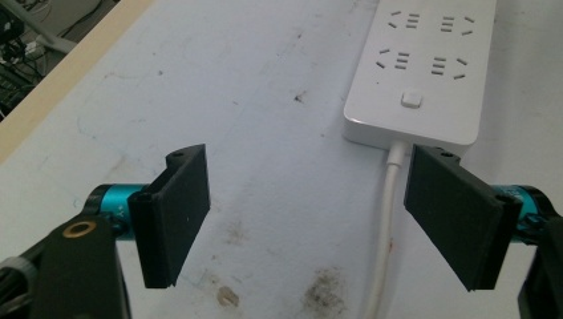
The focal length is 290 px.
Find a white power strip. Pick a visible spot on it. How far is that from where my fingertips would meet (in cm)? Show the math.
Where the fingertips would meet: pixel (306, 178), depth ~ 11.4 cm
White power strip: pixel (414, 100), depth ~ 19.5 cm
Ahead = object depth - fingertip depth = 19.5 - 11.4 = 8.1 cm
Right of the fingertips ~ 8.1 cm
Down from the fingertips ~ -4.8 cm
Distance = sqrt(ahead**2 + right**2 + down**2) = sqrt(8.1**2 + 8.1**2 + (-4.8)**2) = 12.4 cm
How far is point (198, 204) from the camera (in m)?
0.10
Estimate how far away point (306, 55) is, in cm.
27.4
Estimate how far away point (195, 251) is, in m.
0.21
